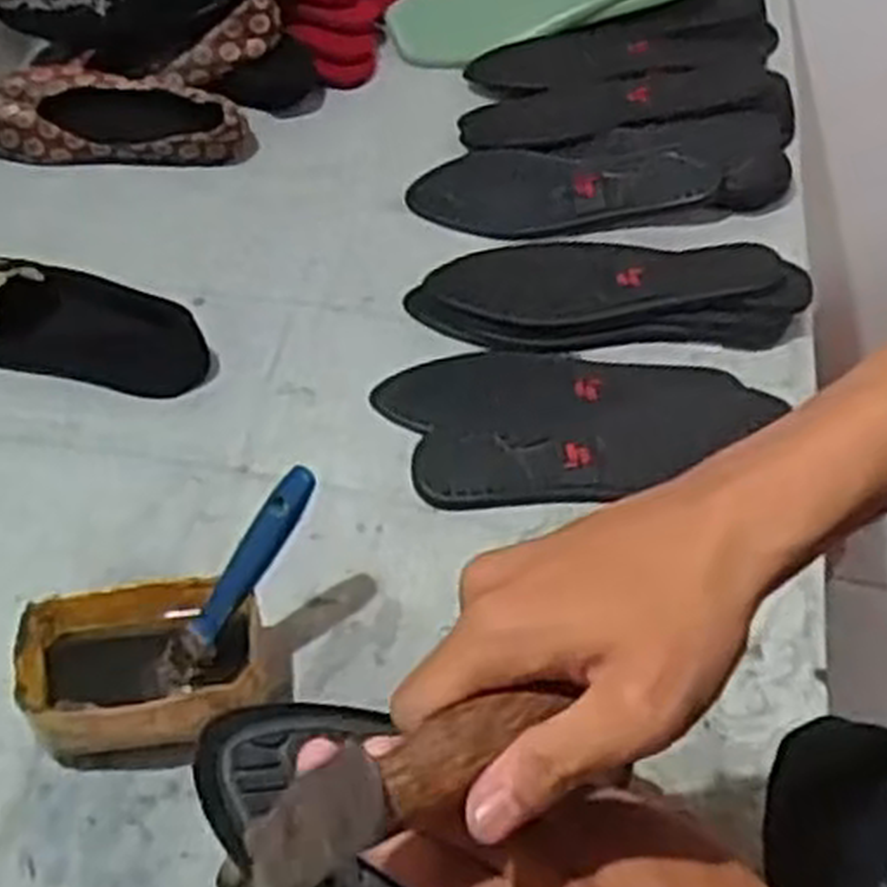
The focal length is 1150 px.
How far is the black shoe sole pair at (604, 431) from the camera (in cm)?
75.1
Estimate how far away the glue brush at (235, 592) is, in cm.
61.1
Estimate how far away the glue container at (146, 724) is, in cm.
62.2
